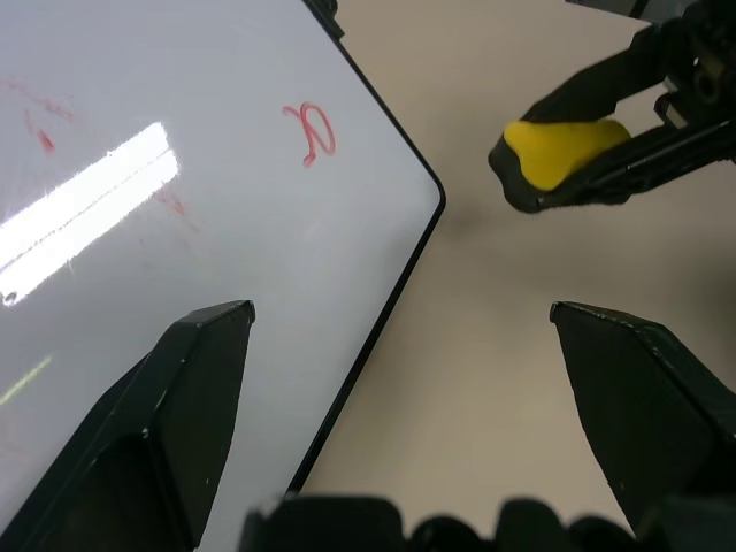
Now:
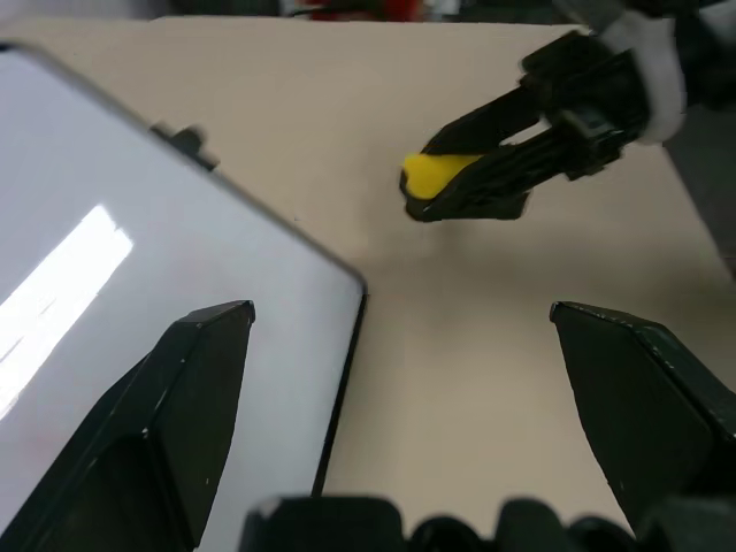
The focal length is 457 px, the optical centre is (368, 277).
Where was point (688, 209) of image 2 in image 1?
out of view
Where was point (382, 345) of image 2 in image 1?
[442, 255]
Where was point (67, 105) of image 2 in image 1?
out of view
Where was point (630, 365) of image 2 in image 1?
on the gripper
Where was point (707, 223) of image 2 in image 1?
out of view
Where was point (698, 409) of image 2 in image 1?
on the gripper
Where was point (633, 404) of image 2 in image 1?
on the gripper
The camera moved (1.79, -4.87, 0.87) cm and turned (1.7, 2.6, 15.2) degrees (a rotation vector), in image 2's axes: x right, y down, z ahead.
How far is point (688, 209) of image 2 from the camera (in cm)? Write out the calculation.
In image 1: out of view, so can't triangulate
Depth by eye ≈ 30.4 cm
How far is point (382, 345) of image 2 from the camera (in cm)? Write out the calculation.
In image 1: (442, 255)
Lens distortion: small
With the camera's turn undone = (442, 255) rotated by (-1.7, -2.6, -15.2) degrees = (415, 253)
Shift in y = 253 − 345 = -92 px
Pixels from centre = 253 − 277 = -24 px
Depth = (focal length × move down − pixels from centre × move ahead) / shift = (457 × (-4.87) − (-24) × 0.87) / (-92) = (-2225.59 − (-20.88)) / (-92) = -2204.71 / (-92) = 24.0 cm
